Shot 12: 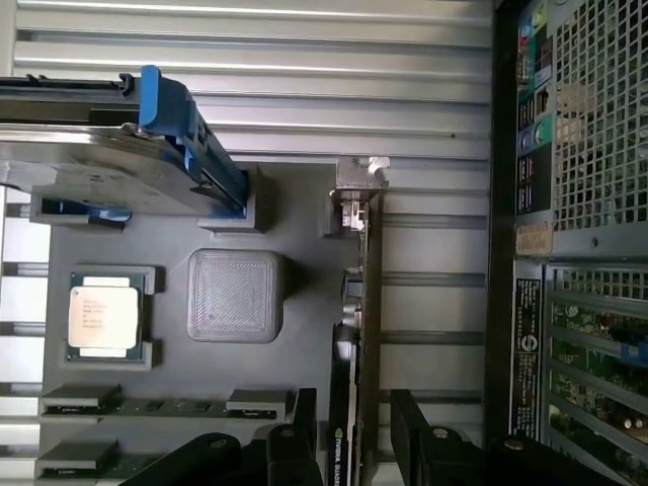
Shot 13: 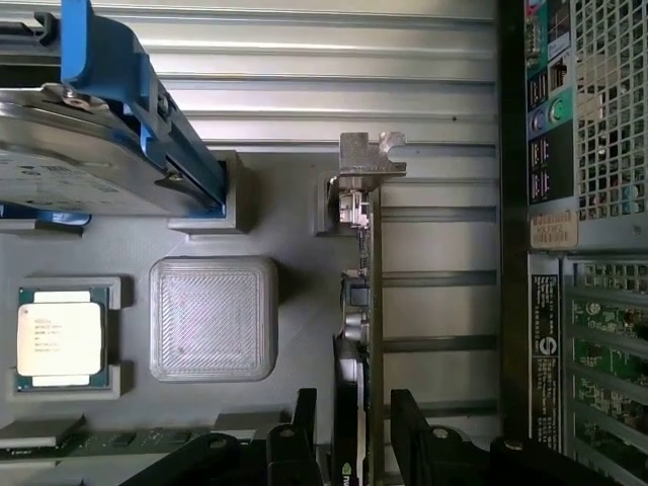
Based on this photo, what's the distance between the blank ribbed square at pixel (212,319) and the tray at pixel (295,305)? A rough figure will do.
Roughly 14 cm

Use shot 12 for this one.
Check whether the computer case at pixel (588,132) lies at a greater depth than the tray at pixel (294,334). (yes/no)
No

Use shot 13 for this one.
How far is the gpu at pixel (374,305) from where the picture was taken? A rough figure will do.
Roughly 15 cm

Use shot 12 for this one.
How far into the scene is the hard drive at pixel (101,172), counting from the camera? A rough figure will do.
Roughly 15 cm

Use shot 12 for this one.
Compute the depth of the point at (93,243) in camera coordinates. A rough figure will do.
Roughly 26 cm

